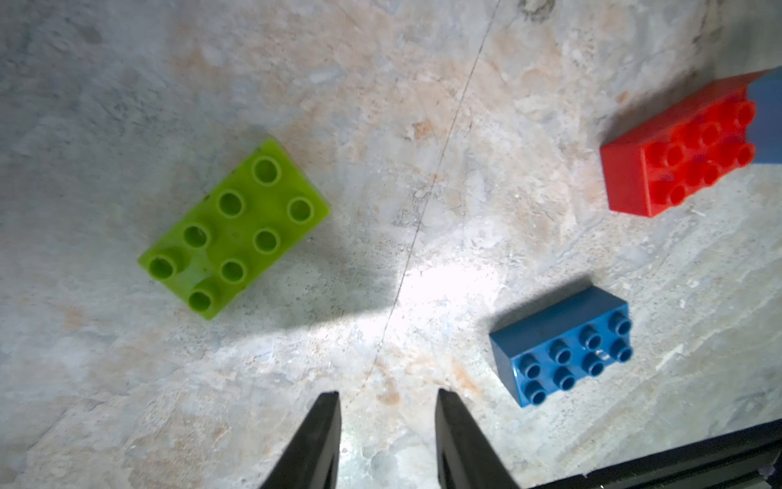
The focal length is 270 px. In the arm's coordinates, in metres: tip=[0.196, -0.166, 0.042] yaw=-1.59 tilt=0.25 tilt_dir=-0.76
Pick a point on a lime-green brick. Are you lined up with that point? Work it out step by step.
Lime-green brick: at (264, 206)
Spot straight below the gripper: (372, 337)
Offset right in the picture ≈ -0.039 m
Offset up in the picture ≈ 0.061 m
Picture right, in the arm's axes = (cos(yaw), sin(yaw)) = (cos(-1.59), sin(-1.59)) = (-0.019, -1.000)
Picture up, in the arm's axes = (-sin(yaw), cos(yaw)) = (1.000, -0.019)
Move = offset right × picture right + offset up × picture up = -0.039 × (-0.019, -1.000) + 0.061 × (1.000, -0.019) = (0.062, 0.038) m
New position = tip + move = (0.196, -0.166) + (0.062, 0.038) = (0.258, -0.128) m
Length of the move = √(0.062² + 0.038²) = 0.073 m
Lined up (within 0.02 m)? 0.073 ≥ 0.02, so no
